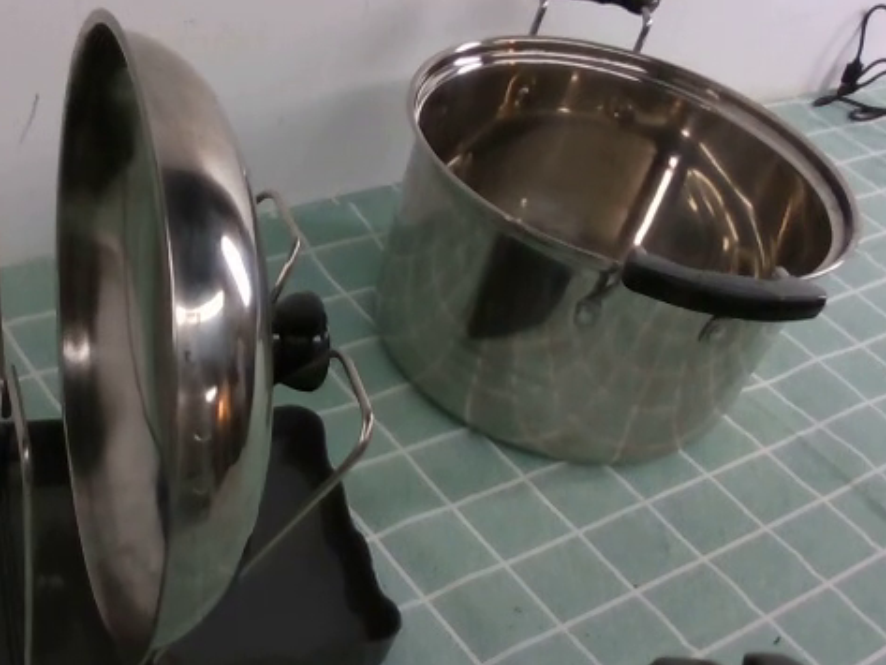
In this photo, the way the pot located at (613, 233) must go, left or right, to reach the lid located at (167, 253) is left.
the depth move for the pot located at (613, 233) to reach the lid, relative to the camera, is closer
